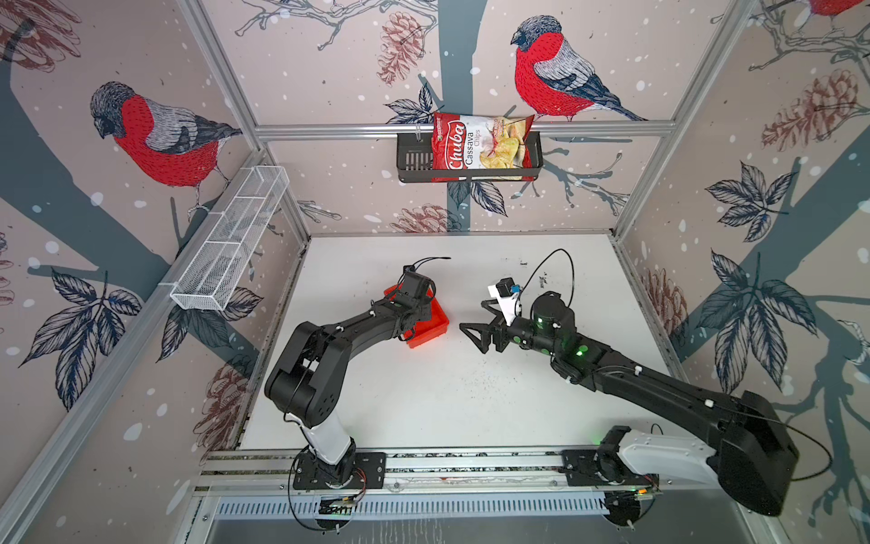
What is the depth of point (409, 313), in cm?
70.6
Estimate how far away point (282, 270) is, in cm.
114.7
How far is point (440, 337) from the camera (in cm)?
96.6
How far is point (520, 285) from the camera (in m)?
0.65
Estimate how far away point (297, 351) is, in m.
0.49
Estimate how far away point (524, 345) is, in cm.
66.4
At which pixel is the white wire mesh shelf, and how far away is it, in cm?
(237, 225), 82.7 cm
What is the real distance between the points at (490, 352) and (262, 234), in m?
0.61
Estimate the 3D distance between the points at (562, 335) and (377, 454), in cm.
51.9
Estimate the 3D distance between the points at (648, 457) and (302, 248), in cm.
120.1
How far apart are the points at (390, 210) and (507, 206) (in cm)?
42.7
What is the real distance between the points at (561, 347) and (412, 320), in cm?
30.9
